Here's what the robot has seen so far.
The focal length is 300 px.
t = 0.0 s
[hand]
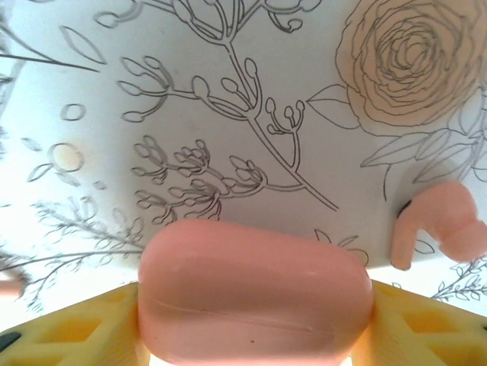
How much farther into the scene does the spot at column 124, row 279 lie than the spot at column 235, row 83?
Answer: 2.7 cm
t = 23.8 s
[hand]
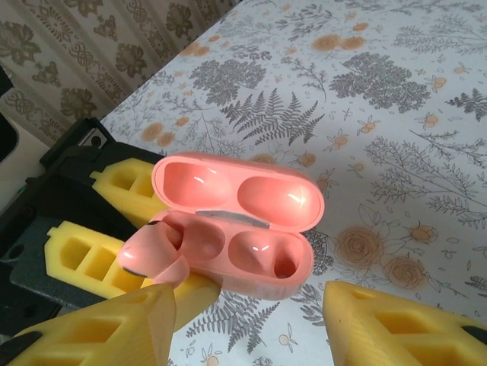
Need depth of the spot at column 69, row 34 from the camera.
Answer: 53.6 cm
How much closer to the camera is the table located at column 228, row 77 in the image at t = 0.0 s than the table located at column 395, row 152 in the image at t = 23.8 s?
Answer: 23.3 cm
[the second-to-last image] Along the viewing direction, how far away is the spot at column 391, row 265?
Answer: 10.1 cm
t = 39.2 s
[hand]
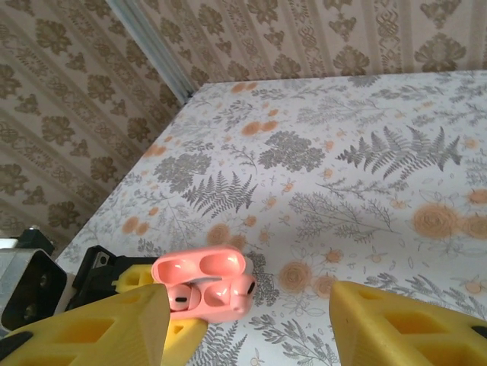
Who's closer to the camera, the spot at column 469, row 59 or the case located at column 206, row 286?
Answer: the case located at column 206, row 286
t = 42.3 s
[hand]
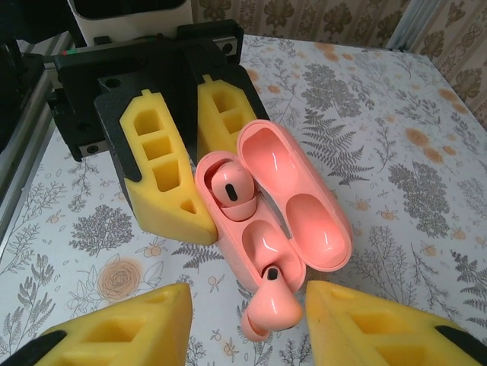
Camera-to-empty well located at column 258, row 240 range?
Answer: 10.5 cm
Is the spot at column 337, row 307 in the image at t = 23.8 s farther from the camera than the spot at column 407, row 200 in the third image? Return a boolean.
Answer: false
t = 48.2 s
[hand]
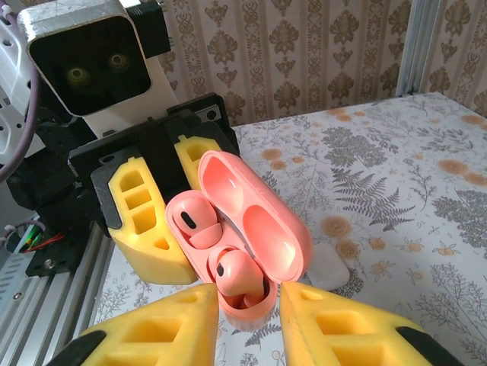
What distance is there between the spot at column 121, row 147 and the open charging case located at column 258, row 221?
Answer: 9.7 cm
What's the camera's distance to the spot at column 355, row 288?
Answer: 33.8 cm
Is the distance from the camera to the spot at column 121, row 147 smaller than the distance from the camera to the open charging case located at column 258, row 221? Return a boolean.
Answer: false
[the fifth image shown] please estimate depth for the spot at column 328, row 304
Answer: 7.4 cm
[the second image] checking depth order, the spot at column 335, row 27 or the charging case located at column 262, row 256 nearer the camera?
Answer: the charging case located at column 262, row 256
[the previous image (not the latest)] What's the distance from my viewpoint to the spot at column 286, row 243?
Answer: 10.2 cm
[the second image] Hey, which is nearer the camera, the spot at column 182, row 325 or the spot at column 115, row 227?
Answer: the spot at column 182, row 325
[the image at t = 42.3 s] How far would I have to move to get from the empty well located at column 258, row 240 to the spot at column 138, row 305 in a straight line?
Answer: 4.5 cm
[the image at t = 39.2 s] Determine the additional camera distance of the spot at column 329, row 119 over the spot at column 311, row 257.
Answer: 14.3 cm
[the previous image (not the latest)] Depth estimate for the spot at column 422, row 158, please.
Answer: 46.3 cm
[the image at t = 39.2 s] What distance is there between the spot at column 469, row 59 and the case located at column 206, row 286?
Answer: 51.3 cm
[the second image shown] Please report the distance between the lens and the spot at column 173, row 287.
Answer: 9.2 cm
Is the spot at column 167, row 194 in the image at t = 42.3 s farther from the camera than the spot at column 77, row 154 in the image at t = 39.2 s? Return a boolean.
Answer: false
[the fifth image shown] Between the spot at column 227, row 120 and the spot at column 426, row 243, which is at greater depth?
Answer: the spot at column 426, row 243
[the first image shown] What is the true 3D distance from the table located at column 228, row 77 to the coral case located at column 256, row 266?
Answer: 4.7 cm
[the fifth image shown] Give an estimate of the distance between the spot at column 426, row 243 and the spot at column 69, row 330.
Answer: 44.9 cm
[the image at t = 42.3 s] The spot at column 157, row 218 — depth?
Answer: 11.0 cm
